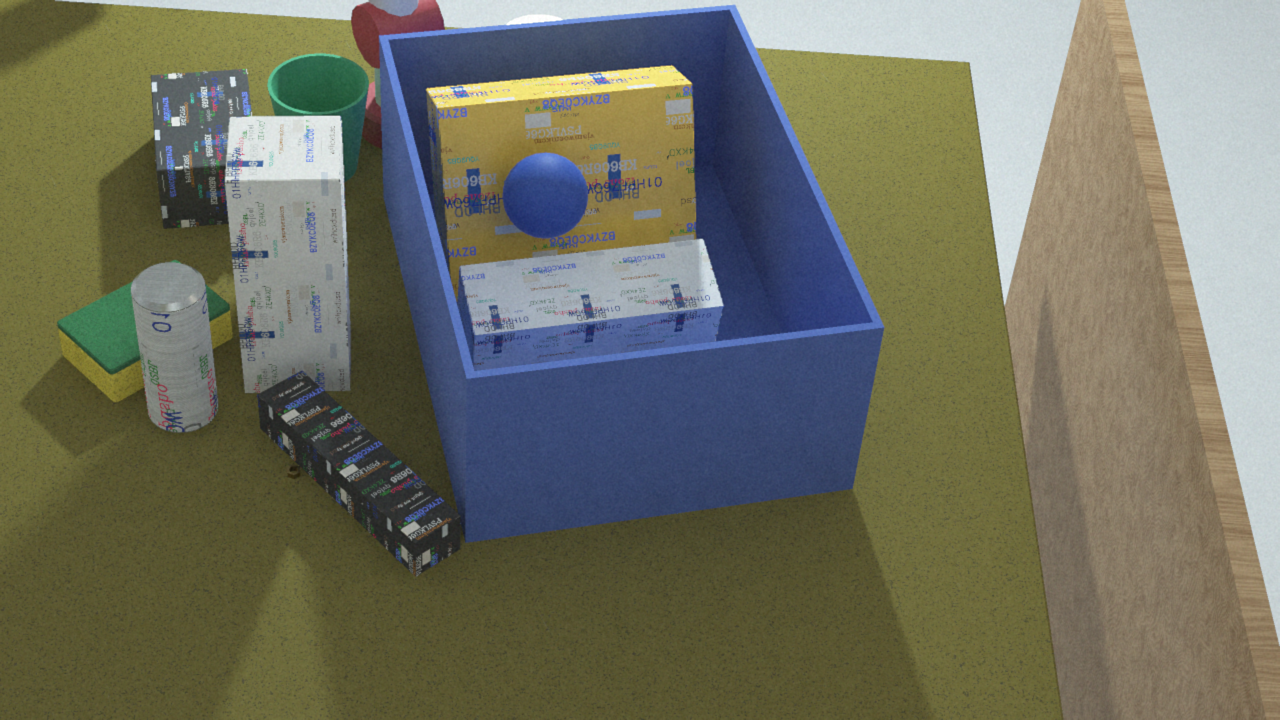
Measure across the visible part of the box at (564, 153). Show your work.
Real size ≈ 14.2 cm
Edge pixels: (557, 76), (573, 252)
Apparent size = √((573 − 557)² + (252 − 76)²) = 177 px
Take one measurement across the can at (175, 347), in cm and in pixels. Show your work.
Real size ≈ 5.1 cm
Edge pixels: (140, 352), (211, 342)
Apparent size = √((211 − 140)² + (352 − 342)²) = 72 px
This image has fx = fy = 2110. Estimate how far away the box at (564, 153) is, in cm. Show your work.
Depth = focal length × real size ÷ apparent size = 2110 × 14.2 ÷ 177 = 169.3 cm
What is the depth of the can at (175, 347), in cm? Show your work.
Depth = focal length × real size ÷ apparent size = 2110 × 5.1 ÷ 72 = 149.5 cm
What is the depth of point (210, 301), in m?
1.669
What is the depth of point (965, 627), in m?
1.527
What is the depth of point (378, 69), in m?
1.837
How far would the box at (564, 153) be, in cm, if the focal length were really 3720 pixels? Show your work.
Depth = focal length × real size ÷ apparent size = 3720 × 14.2 ÷ 177 = 298.4 cm
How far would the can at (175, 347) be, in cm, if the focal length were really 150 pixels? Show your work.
Depth = focal length × real size ÷ apparent size = 150 × 5.1 ÷ 72 = 10.6 cm
